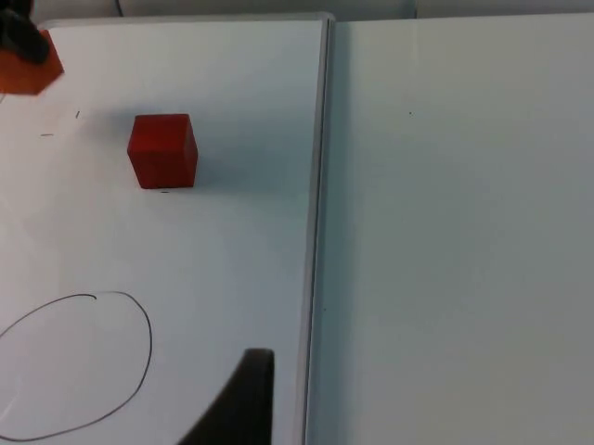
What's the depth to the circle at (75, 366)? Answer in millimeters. ~427 millimeters
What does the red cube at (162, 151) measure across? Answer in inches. ~2.7 inches
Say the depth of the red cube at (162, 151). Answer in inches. ~19.8 inches
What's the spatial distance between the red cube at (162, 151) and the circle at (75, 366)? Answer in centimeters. ~19.5 centimeters
